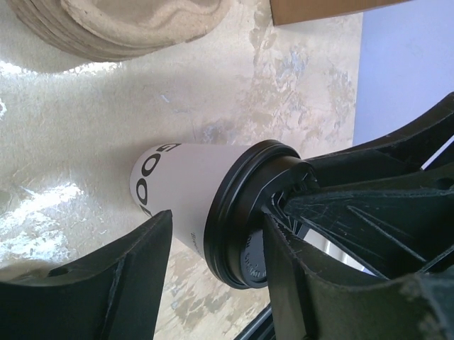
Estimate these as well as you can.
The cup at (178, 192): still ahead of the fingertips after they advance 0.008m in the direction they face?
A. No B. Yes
B.
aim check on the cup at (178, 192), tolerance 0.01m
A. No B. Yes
A.
